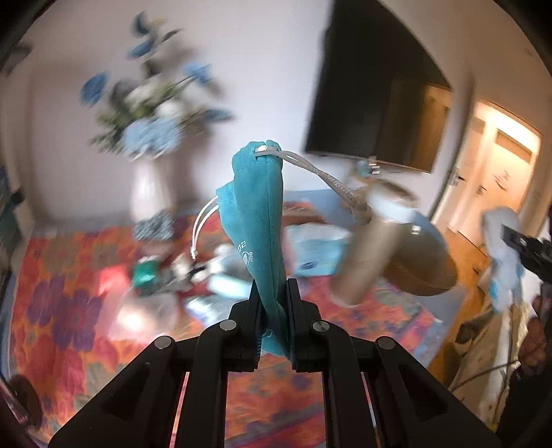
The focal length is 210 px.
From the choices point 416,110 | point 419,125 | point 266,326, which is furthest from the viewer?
point 419,125

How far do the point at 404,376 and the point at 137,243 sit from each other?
41.9 centimetres

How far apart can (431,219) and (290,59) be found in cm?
197.8

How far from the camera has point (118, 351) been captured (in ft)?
0.583

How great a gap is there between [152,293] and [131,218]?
23.0 cm

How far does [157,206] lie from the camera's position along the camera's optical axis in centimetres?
33.0

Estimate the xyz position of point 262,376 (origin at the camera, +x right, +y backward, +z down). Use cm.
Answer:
(-1.3, -20.5, 17.1)

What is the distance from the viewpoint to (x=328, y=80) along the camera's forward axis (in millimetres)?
379

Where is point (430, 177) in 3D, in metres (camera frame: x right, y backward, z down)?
(1.118, -1.173, -0.378)

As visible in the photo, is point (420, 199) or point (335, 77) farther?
point (420, 199)

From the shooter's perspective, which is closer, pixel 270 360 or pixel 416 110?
pixel 270 360

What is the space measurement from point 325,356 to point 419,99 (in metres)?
0.888

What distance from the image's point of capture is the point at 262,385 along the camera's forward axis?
0.640ft

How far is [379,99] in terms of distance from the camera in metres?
0.468

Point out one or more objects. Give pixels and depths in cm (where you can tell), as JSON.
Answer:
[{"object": "bright floral bedspread", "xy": [69, 310]}, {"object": "teal drawstring pouch", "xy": [257, 214], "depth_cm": 9.3}, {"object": "cylindrical container", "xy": [366, 248], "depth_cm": 25.8}]

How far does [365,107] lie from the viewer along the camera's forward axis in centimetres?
46.6

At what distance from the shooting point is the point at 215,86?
369 mm

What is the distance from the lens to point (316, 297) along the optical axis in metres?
0.320
